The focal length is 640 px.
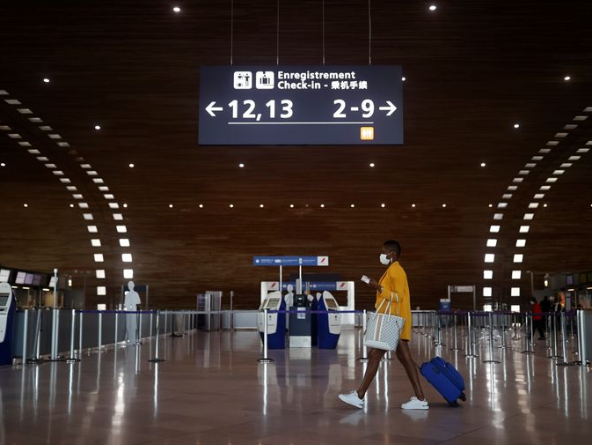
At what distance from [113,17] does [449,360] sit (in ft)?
31.2

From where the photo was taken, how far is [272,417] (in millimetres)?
5656

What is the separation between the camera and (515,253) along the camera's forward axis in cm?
3379

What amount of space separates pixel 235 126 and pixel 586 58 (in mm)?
10229

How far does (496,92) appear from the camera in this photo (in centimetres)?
1746

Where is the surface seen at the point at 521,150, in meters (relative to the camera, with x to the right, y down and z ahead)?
(8.09, -2.59, 22.96)

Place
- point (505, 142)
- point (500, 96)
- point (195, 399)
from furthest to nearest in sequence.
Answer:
1. point (505, 142)
2. point (500, 96)
3. point (195, 399)

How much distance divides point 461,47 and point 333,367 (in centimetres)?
813

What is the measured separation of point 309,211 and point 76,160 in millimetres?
10916

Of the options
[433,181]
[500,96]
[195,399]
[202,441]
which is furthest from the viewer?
[433,181]

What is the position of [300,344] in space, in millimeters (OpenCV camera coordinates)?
(112, 3099, 16265)

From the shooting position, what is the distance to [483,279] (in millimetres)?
34371

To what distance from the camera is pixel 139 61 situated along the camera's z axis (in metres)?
15.5

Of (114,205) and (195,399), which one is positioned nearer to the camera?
(195,399)

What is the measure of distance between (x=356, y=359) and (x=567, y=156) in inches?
606

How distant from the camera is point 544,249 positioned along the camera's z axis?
3336cm

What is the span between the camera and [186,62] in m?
15.6

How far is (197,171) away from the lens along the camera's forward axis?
25475 millimetres

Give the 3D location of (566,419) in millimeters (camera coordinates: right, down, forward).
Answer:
(2365, 1718, 5591)

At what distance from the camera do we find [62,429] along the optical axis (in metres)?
5.04

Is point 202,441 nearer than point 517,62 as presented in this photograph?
Yes

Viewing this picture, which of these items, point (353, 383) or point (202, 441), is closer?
point (202, 441)

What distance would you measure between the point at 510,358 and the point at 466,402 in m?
6.76
